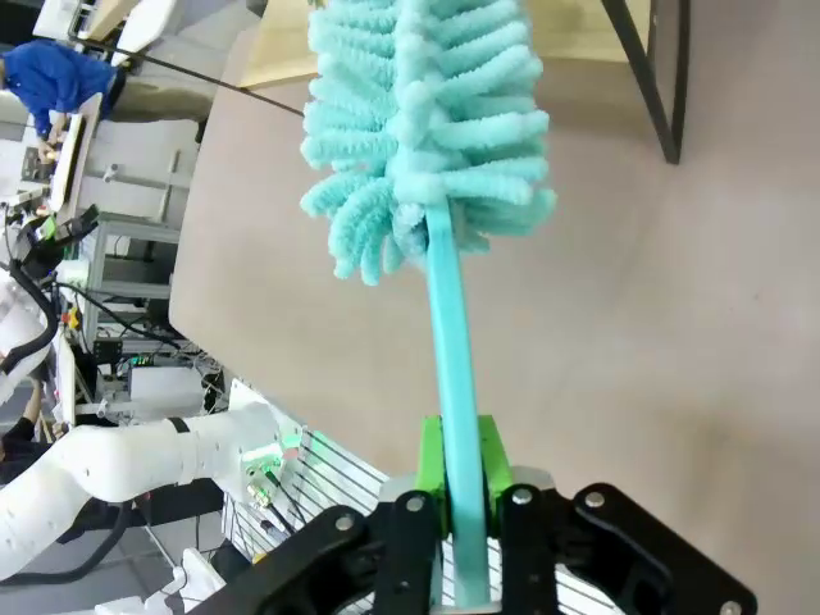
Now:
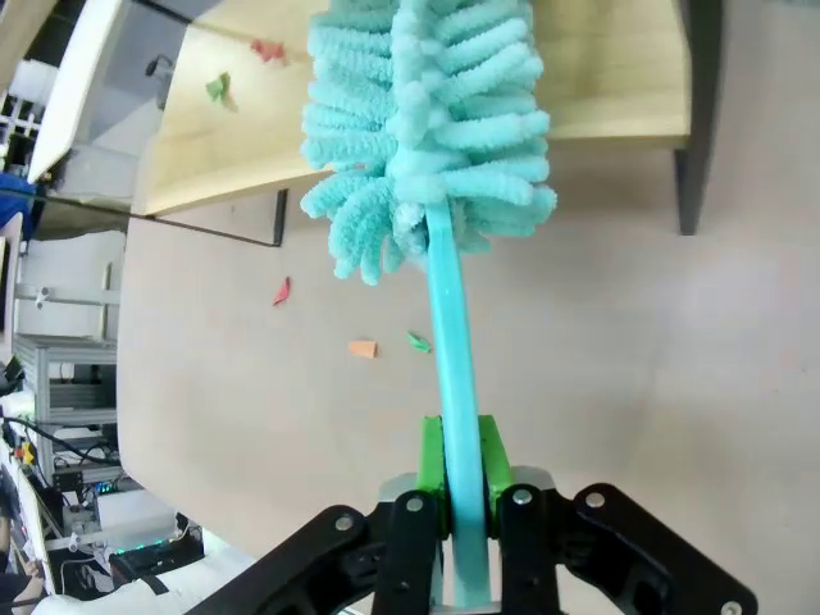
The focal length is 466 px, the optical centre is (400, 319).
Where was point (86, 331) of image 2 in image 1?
[146, 212]
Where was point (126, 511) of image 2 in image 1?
[157, 386]
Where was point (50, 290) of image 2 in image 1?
[119, 166]
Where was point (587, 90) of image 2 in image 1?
[574, 25]
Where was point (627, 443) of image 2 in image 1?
[599, 326]
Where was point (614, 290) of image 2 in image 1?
[608, 198]
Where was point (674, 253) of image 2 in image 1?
[662, 177]
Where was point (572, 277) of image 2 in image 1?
[576, 183]
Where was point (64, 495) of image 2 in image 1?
[99, 367]
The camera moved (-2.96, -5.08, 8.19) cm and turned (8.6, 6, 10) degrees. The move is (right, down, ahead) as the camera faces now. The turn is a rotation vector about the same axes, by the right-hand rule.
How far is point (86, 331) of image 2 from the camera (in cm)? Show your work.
In image 1: (146, 212)
Lens distortion: too large to triangulate
Depth by eye ≈ 257.3 cm
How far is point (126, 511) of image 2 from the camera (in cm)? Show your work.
In image 1: (157, 386)
Lens distortion: too large to triangulate
Depth by eye ≈ 173.9 cm
